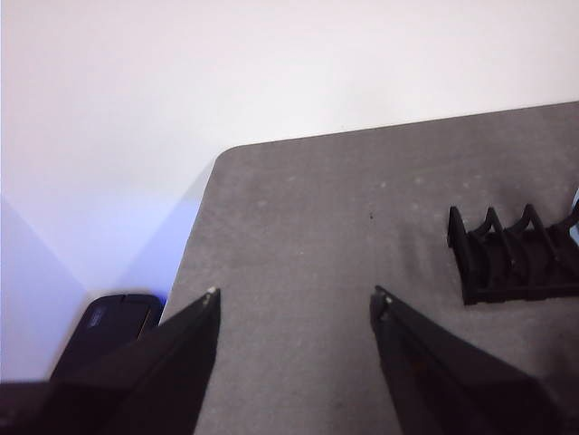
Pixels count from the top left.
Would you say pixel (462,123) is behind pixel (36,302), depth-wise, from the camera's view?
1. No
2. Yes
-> 1. No
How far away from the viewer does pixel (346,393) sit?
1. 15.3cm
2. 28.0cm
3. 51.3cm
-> 3. 51.3cm
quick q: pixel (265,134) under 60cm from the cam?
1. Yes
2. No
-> 2. No
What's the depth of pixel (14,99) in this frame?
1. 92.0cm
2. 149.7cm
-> 1. 92.0cm
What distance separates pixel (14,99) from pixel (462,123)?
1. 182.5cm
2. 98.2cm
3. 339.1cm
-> 2. 98.2cm
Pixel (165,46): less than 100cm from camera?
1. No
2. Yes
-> 2. Yes
